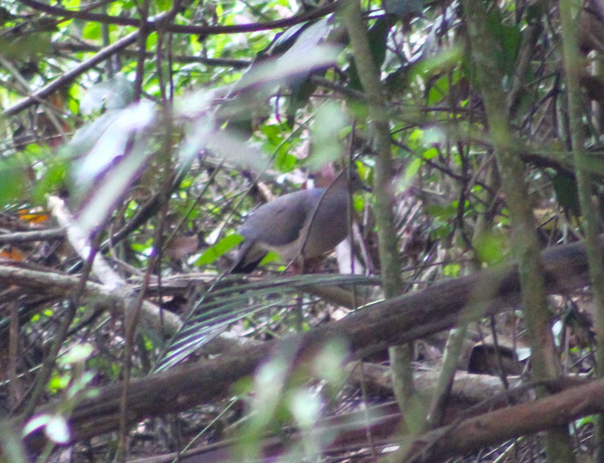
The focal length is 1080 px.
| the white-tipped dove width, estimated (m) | 0.13 |
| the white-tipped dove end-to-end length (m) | 0.30 |
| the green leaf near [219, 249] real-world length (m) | 0.08 |
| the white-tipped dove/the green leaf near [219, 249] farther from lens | white-tipped dove |
